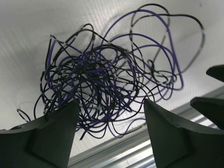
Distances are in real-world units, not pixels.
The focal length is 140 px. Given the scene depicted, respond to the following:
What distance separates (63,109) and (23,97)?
0.08 m

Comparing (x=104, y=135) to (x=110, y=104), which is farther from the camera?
(x=104, y=135)

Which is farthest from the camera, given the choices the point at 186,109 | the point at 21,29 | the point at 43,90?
the point at 186,109

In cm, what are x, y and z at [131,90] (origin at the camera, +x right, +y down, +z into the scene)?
(2.6, 0.5, 19.0)

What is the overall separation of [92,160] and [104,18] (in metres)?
0.21

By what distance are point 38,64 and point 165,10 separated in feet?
0.52

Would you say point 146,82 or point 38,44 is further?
point 146,82

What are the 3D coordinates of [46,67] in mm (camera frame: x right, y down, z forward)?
(-72, -20, 148)

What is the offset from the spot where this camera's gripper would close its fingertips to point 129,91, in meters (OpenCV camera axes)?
(0.025, -0.010, 0.038)

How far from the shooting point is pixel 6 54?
0.444 ft

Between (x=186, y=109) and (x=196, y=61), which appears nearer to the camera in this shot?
(x=196, y=61)

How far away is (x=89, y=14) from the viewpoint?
5.62 inches

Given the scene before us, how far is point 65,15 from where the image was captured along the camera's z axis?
0.450ft

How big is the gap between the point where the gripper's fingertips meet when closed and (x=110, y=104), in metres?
0.02

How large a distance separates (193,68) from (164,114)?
0.15 m

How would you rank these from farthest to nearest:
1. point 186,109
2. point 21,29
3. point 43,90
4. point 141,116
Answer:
1. point 186,109
2. point 141,116
3. point 43,90
4. point 21,29

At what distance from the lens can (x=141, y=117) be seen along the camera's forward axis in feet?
0.71

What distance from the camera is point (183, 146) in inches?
2.63

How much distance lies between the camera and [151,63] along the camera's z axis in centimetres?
18.4

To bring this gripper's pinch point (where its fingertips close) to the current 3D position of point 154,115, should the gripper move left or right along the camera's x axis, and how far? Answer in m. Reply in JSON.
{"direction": "right", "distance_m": 0.036}

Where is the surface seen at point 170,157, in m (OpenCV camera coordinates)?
(0.035, 0.043, 0.082)

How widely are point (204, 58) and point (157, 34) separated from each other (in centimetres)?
9.2

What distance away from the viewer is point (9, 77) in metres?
0.14

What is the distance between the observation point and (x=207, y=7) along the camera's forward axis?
0.18 m

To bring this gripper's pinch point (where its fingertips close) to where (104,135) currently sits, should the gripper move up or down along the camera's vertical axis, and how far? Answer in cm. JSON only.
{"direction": "down", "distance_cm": 5.8}

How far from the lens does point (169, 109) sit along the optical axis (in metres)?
0.23
